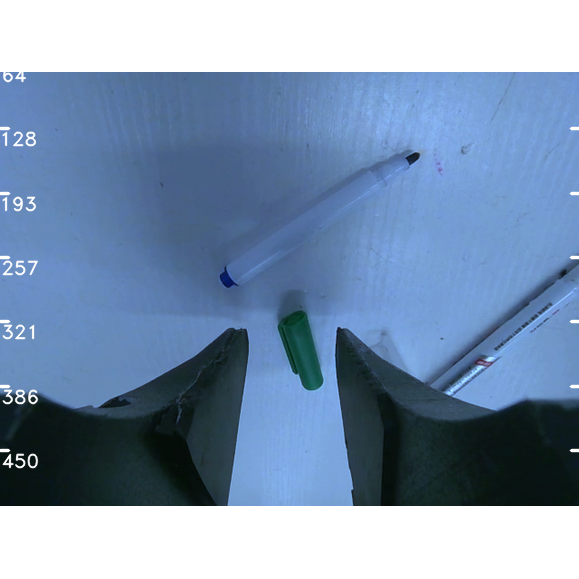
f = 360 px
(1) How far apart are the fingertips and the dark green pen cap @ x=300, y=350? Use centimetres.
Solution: 1.5 cm.
